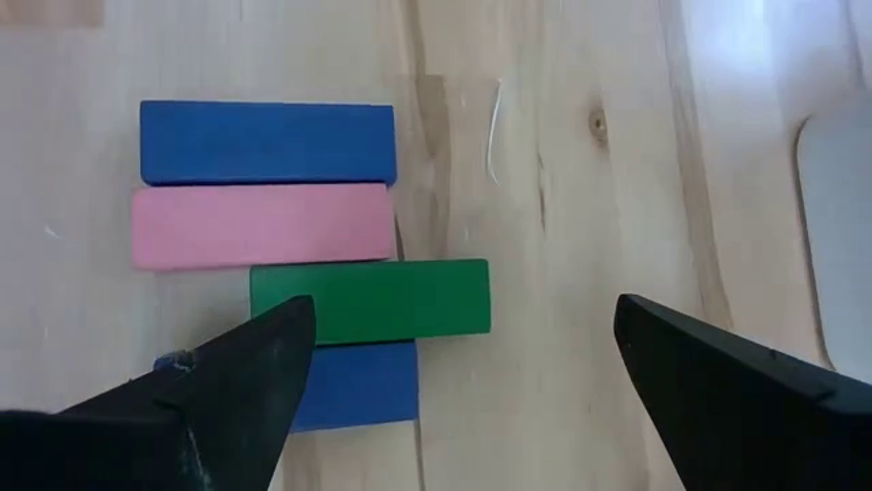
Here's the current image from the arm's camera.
Give the along-axis distance from the fingertip plane to the pink bar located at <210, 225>. Round it.
Approximately 3 centimeters.

Estimate how far the dark blue block located at <361, 386> sits to the left or right of the gripper tips. Round it.
3 centimeters left.

Report fingertip-to-green block located at <410, 299> range. Round it.
Approximately 3 centimeters.

Sideways and up-down adjustment to point the claw at the pink bar? Round it.
8 centimeters left; 2 centimeters up.

up/down in my cam frame to face the dark blue block located at <361, 386>
Down.

